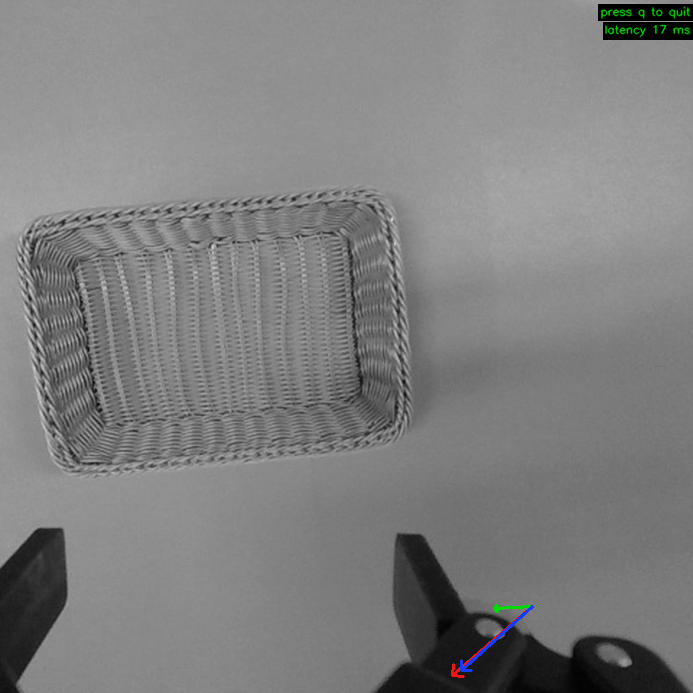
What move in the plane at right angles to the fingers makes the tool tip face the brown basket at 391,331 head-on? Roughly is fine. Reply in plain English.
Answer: Needs 13 cm right and 5 cm up to point at the brown basket at 391,331.
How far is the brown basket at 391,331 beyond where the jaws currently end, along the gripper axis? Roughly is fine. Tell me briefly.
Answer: That'd be 37 cm.
